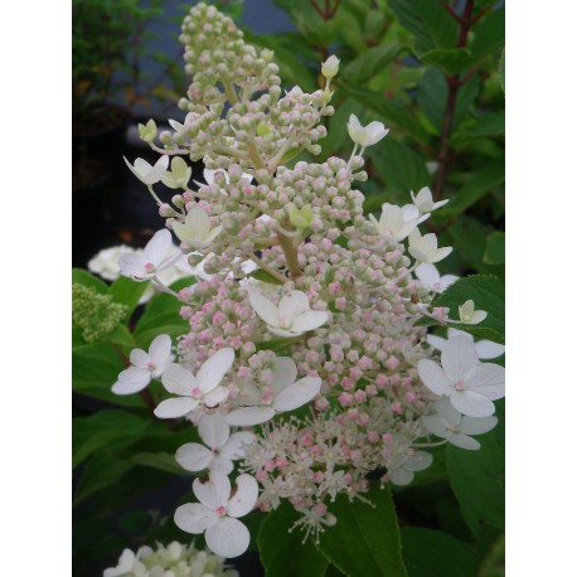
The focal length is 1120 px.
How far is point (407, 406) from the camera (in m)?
0.370
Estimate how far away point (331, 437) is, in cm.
36.8
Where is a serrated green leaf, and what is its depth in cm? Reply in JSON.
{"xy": [480, 479], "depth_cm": 46.1}
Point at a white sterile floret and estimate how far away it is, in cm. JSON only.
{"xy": [277, 397], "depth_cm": 34.5}
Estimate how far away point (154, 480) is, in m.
0.583
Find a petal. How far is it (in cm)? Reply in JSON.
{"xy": [250, 416], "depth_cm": 34.3}
